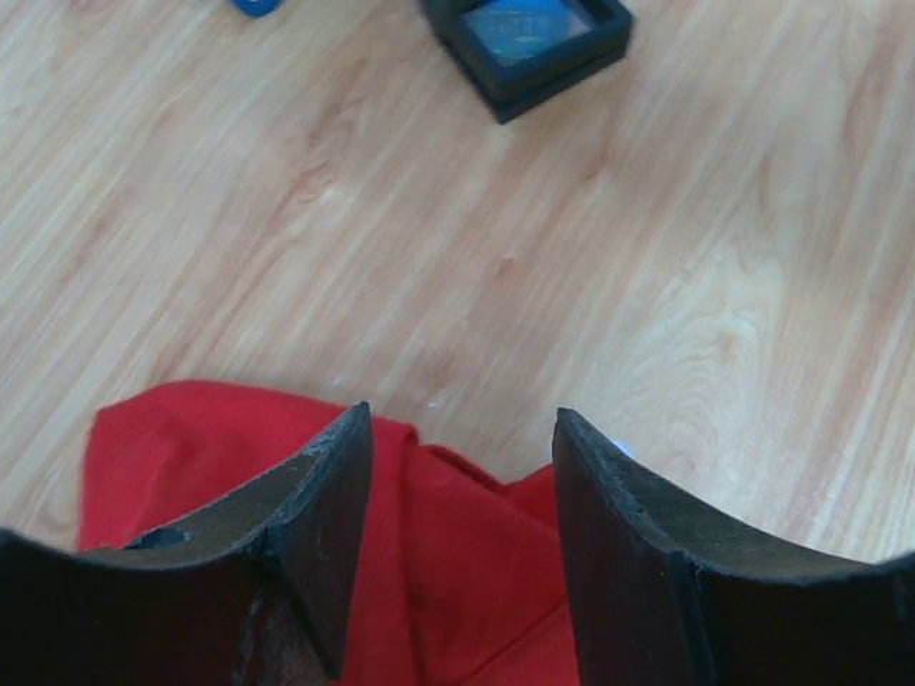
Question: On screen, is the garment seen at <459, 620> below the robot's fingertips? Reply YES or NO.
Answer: YES

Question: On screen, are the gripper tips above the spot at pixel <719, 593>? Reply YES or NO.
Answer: YES

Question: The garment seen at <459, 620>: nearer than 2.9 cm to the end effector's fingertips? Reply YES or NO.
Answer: NO

